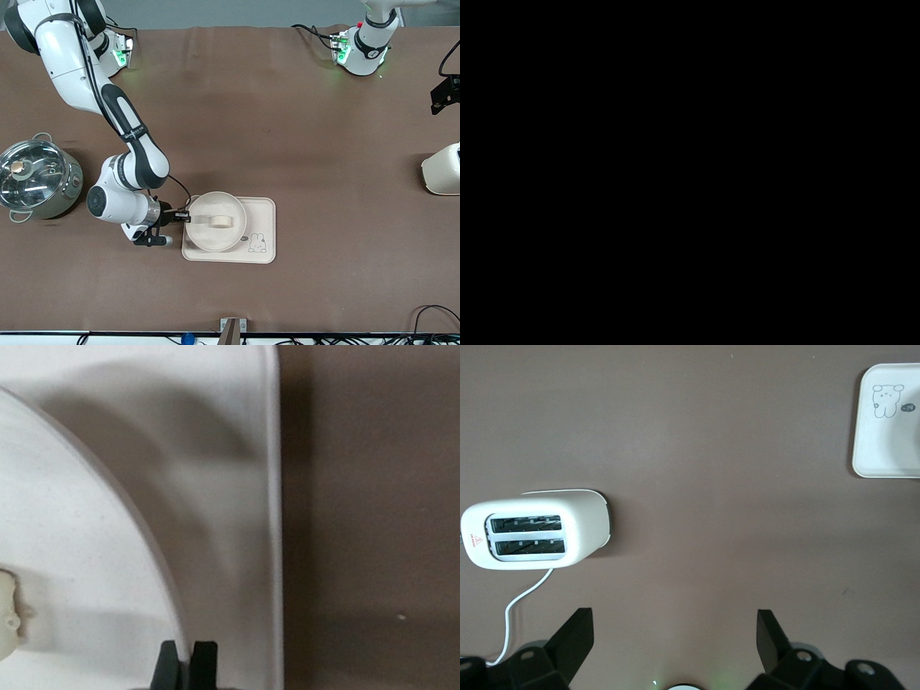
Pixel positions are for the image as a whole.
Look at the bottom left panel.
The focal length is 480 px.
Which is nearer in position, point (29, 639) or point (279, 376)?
point (279, 376)

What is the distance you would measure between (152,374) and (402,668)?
0.468ft

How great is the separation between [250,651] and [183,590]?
37 millimetres

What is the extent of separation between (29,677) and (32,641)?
19 mm

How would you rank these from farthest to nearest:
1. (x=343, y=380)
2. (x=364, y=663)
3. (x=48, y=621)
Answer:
1. (x=48, y=621)
2. (x=364, y=663)
3. (x=343, y=380)

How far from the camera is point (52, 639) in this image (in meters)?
0.207

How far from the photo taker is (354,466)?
6.34 inches

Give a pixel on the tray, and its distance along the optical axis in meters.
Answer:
(193, 380), 0.179 meters

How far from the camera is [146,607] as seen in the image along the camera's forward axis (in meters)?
0.182

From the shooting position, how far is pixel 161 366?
0.183m

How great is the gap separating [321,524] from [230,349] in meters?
0.071

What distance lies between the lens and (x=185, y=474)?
0.624ft

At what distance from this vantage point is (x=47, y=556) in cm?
19.4

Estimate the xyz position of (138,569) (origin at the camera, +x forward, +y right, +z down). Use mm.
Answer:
(179, -34, 19)

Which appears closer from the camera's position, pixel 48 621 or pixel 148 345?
pixel 148 345

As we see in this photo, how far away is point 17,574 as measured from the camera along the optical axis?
7.98 inches

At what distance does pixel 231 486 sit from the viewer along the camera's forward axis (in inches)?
7.18

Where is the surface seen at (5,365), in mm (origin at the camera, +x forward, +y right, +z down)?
(217, -105, -71)
